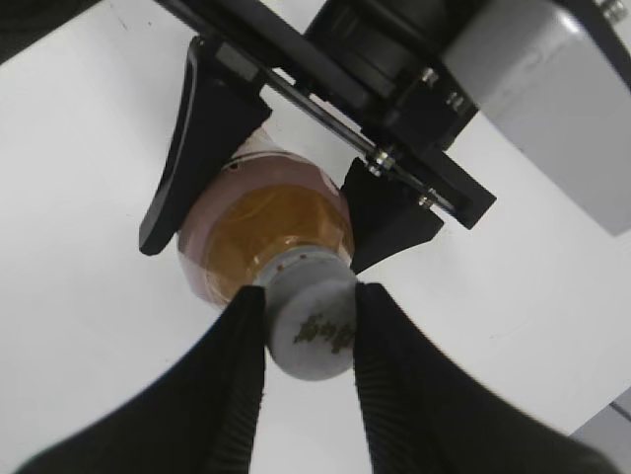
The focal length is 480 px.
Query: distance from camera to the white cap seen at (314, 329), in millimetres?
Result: 119 mm
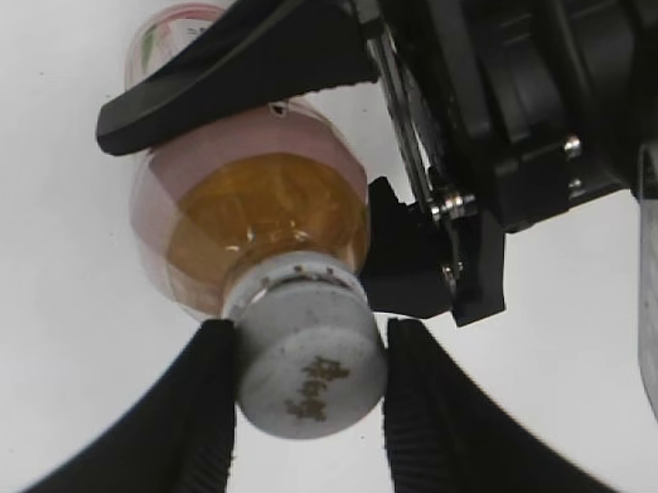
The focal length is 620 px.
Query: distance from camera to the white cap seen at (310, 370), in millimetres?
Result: 112 mm
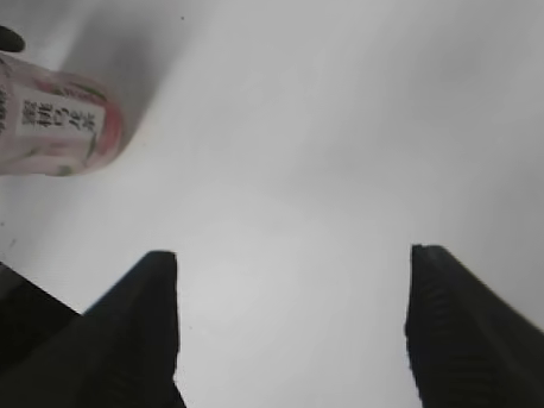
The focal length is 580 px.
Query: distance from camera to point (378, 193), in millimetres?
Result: 380 mm
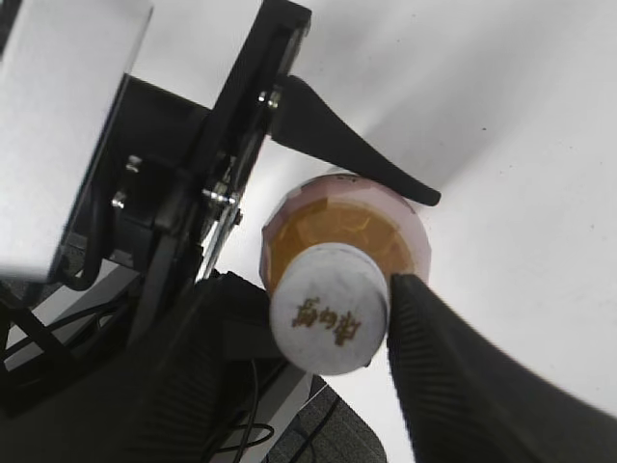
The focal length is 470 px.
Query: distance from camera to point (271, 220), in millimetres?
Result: 176 mm
